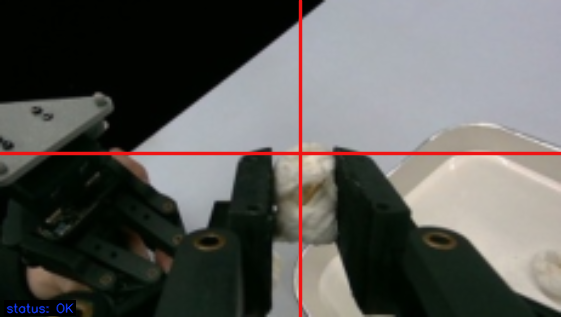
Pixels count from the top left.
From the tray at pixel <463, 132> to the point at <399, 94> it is 9 centimeters.
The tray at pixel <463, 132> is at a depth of 23 centimeters.
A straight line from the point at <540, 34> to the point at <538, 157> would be 13 centimeters long.
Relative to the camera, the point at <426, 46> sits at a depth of 34 centimeters.
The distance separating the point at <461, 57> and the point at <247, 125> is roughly 21 centimeters.
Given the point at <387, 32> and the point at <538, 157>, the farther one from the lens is the point at <387, 32>.
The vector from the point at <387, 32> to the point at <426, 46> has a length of 6 centimeters.
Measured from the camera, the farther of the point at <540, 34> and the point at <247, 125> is the point at <247, 125>.
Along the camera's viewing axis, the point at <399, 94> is 32 centimeters out.
